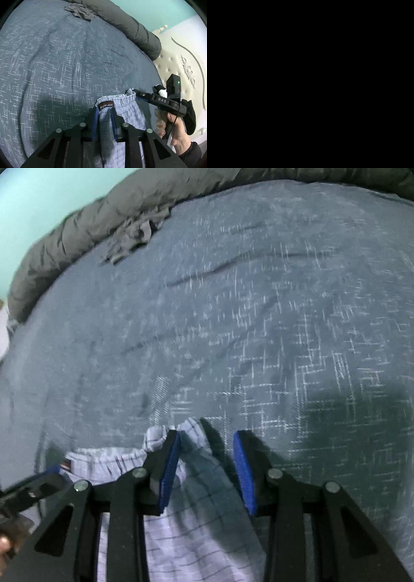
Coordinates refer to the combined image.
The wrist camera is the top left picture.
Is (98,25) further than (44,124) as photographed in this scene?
Yes

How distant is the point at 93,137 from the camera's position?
0.227 ft

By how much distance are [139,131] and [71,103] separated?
10.3cm

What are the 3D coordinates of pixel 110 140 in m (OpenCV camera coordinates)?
(0.012, 0.084, 0.113)

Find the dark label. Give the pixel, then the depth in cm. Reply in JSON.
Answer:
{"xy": [105, 106], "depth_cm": 14.1}

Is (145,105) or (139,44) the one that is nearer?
(145,105)

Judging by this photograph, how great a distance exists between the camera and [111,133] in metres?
0.118

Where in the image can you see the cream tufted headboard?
(181, 67)

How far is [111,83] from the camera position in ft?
0.666

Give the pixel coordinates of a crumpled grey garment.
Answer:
(80, 11)

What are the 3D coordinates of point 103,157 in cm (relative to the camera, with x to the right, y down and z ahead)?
(-0.1, 12.2, 10.6)

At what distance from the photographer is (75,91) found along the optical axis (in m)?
0.132

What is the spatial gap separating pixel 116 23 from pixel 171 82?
0.538 m

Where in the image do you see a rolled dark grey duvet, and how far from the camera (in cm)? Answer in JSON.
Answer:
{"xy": [129, 28], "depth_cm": 47.6}

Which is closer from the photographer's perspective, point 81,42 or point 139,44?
point 81,42

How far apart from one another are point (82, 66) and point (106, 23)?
46.1 centimetres

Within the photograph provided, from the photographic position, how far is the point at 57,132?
62 mm

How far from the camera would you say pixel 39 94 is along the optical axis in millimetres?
88

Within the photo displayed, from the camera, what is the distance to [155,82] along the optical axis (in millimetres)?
556

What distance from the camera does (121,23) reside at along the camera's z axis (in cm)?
43.7

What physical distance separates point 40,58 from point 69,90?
0.273 feet

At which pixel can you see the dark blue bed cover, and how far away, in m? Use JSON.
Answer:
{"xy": [58, 64], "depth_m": 0.125}
